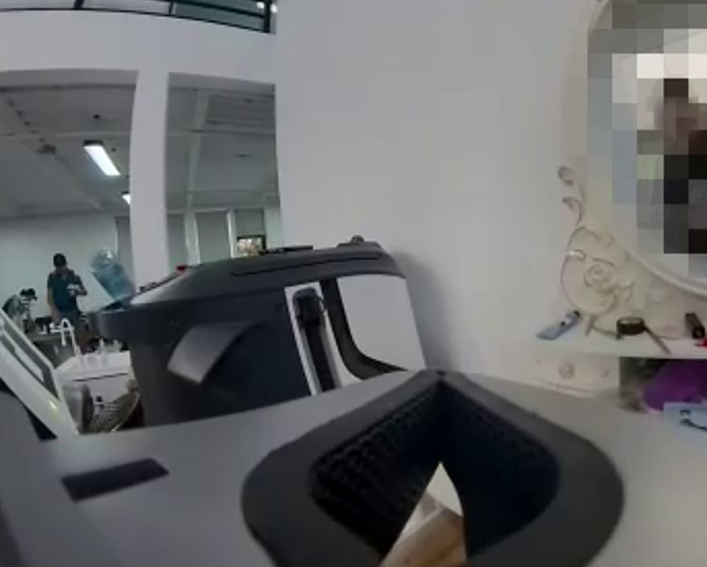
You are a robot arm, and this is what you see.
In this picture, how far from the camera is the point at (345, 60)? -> I'd estimate 1.14 meters.
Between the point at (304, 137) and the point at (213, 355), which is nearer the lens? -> The point at (213, 355), by the look of it.
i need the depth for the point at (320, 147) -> Close to 1.44 meters.
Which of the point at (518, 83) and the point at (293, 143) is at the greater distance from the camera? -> The point at (293, 143) is further away.
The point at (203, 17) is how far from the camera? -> Estimated at 1.93 meters.
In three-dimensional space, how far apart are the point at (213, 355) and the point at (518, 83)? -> Looks like 0.79 meters.
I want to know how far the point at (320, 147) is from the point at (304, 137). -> Roughly 0.25 meters in a straight line.
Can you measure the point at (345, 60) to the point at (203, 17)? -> Somewhere around 1.82 meters.
